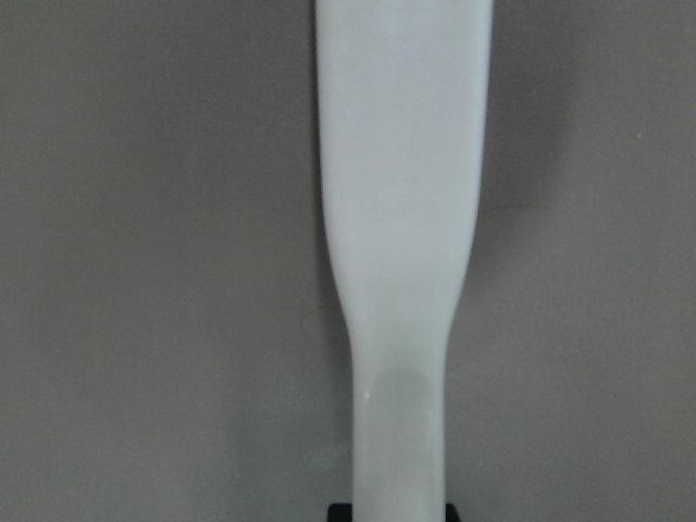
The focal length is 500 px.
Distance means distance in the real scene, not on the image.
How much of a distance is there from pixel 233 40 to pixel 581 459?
0.221 m

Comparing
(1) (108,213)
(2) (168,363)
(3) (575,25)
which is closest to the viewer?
(3) (575,25)

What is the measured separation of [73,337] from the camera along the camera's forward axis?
20.7cm

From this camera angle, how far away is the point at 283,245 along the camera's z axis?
191 mm

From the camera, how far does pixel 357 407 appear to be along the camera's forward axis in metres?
0.171

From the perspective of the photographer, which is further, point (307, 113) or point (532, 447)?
point (532, 447)

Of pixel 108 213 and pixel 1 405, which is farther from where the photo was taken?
pixel 1 405

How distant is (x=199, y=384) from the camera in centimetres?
21.3

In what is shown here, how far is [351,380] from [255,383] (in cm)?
4.1

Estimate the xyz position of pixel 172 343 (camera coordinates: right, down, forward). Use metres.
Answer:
(-0.073, 0.034, 0.206)

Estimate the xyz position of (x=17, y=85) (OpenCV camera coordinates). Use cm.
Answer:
(-11.5, -6.0, 17.3)

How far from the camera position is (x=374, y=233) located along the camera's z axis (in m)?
0.161

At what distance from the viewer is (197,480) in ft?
0.756

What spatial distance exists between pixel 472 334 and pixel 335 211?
81 mm

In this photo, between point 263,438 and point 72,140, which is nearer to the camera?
point 72,140

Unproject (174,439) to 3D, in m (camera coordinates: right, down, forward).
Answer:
(-0.078, 0.080, 0.223)

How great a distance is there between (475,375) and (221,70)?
6.01 inches

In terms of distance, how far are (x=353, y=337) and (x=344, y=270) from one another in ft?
0.077

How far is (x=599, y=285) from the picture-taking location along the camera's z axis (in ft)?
0.635

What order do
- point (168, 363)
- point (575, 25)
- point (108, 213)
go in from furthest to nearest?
point (168, 363) → point (108, 213) → point (575, 25)

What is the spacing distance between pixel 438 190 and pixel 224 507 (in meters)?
0.180

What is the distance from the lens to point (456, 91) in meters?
0.156

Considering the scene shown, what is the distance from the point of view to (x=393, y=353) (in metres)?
0.167
